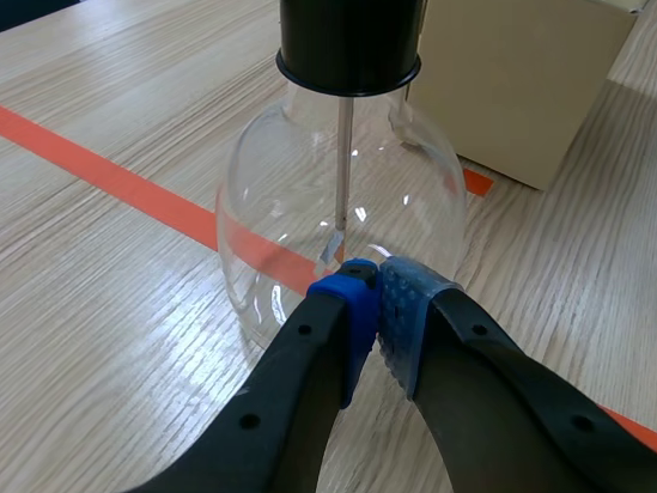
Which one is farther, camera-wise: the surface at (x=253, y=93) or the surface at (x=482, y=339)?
the surface at (x=253, y=93)
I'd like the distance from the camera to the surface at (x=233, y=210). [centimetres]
14.3 cm
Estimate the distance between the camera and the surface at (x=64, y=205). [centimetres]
24.9 cm
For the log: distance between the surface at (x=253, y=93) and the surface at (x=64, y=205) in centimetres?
14.4 cm
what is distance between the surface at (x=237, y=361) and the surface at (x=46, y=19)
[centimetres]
36.3 cm
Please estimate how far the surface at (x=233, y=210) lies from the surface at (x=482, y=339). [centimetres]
8.4 cm
